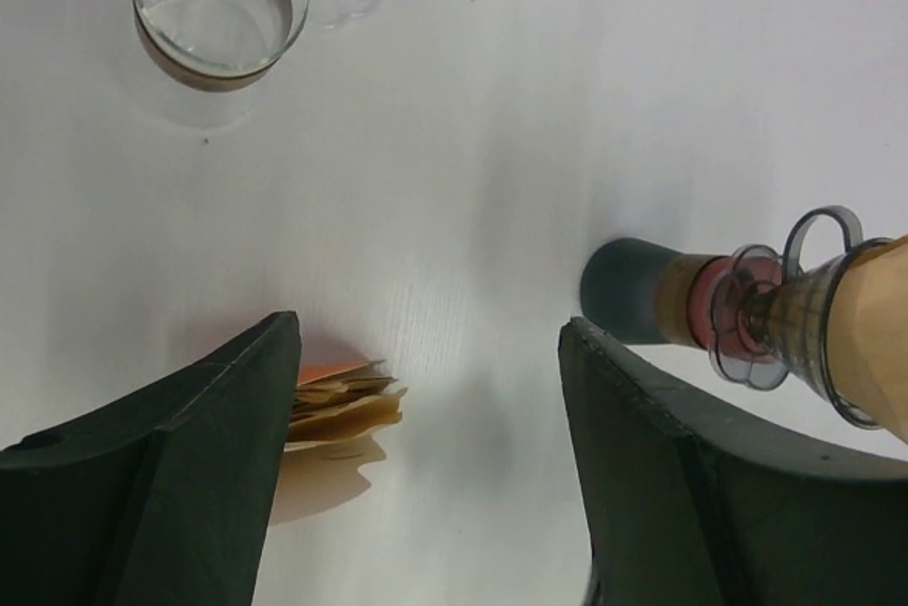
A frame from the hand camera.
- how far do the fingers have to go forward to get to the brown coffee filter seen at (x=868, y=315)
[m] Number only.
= 0.089
